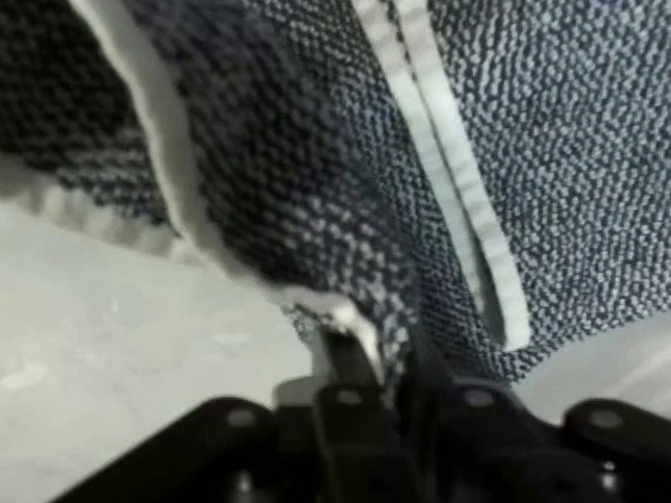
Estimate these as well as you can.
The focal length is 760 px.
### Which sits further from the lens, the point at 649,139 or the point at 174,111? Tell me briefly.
The point at 649,139 is more distant.

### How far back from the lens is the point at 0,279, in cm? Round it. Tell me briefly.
It's about 28 centimetres away.

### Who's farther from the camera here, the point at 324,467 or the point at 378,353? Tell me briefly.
The point at 378,353 is further.

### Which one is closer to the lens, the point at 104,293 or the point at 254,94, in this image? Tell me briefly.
Going with the point at 254,94.

